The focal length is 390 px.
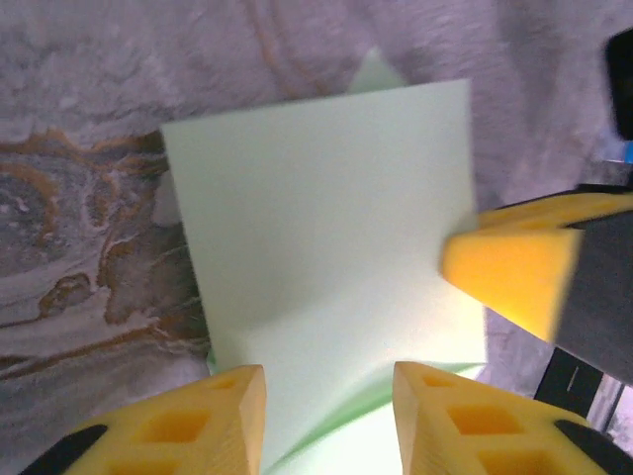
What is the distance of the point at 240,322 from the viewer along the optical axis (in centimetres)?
9.9

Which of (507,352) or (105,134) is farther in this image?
(507,352)

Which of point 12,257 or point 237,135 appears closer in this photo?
point 12,257

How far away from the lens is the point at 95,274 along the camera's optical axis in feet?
0.258

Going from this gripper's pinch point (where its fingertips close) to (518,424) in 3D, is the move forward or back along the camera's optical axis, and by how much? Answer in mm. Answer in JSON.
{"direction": "back", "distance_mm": 29}

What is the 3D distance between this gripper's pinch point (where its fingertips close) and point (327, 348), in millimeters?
22

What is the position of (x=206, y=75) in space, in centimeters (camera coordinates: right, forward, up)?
(-2.5, 8.3, 3.5)

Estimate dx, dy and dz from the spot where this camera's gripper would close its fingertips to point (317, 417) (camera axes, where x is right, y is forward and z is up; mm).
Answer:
(-2, 26, -20)

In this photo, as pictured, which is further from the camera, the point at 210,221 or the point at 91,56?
the point at 210,221

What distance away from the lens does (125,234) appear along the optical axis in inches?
3.17

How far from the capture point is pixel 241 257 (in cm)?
9.5

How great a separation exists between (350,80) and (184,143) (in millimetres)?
53

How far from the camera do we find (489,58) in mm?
156

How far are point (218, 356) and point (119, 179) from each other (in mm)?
49

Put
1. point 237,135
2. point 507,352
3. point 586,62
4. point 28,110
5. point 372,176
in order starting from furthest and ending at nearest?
point 507,352 → point 586,62 → point 372,176 → point 237,135 → point 28,110

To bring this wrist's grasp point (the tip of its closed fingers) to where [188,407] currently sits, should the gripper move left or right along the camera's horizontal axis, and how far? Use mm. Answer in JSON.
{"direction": "left", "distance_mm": 26}

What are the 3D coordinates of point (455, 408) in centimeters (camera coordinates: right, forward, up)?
(2.4, 6.9, -3.1)

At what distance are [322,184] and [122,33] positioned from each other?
55mm

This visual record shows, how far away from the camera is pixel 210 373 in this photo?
104mm

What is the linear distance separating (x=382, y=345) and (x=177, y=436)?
0.234 ft

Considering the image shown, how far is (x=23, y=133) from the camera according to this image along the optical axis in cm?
6.5

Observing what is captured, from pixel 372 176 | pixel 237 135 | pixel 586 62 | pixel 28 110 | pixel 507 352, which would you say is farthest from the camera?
pixel 507 352

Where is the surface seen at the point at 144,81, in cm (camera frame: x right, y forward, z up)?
(-3.5, 7.6, 3.1)

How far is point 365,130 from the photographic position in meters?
0.108

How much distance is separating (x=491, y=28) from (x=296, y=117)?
0.105 metres

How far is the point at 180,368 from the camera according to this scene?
0.098 m

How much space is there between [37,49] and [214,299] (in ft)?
0.194
